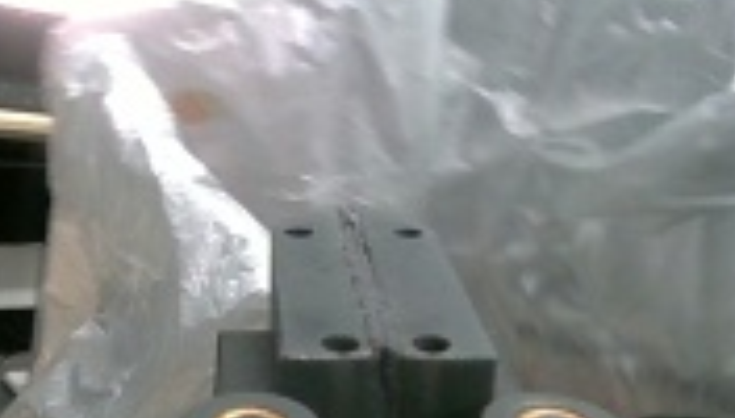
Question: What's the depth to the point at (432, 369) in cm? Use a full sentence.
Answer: In camera coordinates, the point at (432, 369) has a depth of 8.1 centimeters.

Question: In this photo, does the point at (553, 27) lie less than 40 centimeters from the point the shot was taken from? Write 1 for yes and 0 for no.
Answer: 1

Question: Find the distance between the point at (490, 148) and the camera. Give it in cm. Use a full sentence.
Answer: Seen from the camera, the point at (490, 148) lies at a depth of 19.1 centimeters.

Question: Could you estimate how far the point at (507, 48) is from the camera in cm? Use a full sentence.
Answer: Relative to the camera, the point at (507, 48) sits at a depth of 19.6 centimeters.

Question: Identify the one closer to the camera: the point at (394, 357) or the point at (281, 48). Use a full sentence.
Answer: Of the point at (394, 357) and the point at (281, 48), nearest the camera position is the point at (394, 357).

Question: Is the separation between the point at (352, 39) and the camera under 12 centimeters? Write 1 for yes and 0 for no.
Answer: 0

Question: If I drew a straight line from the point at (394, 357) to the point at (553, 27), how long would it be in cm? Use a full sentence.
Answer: The distance from the point at (394, 357) to the point at (553, 27) is 13.2 centimeters.

